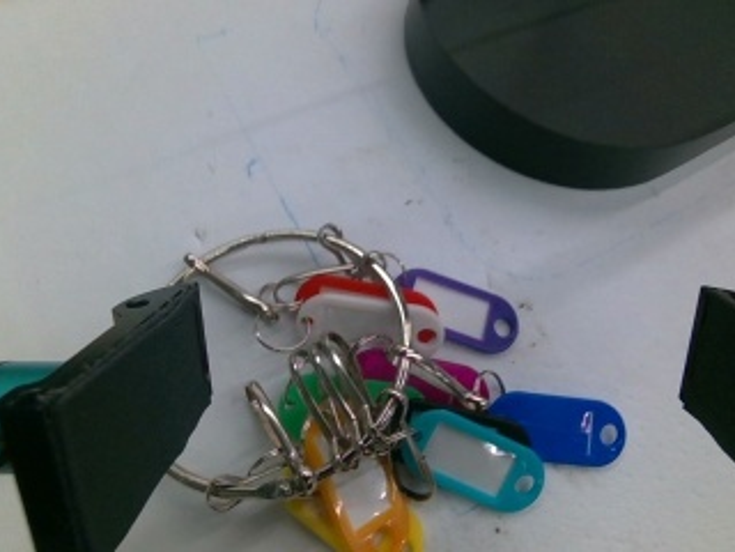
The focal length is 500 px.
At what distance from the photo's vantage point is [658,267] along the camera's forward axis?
7.62 inches

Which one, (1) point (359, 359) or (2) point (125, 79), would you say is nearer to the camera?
(1) point (359, 359)

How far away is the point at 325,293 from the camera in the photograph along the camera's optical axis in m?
0.160

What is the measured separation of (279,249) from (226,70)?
3.39 inches

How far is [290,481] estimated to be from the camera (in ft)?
0.444

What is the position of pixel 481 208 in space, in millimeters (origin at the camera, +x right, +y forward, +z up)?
(45, 197, 27)

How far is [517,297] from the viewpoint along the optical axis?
18.4 cm

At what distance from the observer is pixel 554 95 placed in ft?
0.723

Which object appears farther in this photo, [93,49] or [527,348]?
[93,49]

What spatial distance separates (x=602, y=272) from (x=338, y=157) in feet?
0.374

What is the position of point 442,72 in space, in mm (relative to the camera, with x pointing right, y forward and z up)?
(29, 193, 80)

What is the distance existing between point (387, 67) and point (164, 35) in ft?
0.314

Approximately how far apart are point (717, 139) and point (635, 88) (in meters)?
0.044

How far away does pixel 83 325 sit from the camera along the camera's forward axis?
16.7 centimetres

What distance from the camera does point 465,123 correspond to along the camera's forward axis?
200 millimetres

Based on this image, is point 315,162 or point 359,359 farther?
point 315,162

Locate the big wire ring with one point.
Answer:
[253, 247]

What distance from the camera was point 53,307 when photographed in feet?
0.555
